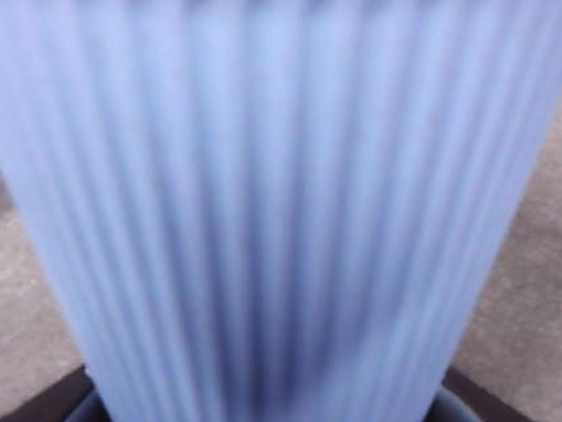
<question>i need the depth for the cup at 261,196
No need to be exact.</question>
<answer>0.05 m</answer>
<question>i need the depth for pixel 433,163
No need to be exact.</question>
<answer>0.05 m</answer>
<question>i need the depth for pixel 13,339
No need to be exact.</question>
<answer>0.16 m</answer>
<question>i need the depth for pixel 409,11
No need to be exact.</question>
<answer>0.05 m</answer>
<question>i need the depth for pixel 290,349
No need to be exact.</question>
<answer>0.07 m</answer>
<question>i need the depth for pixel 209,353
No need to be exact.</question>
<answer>0.07 m</answer>
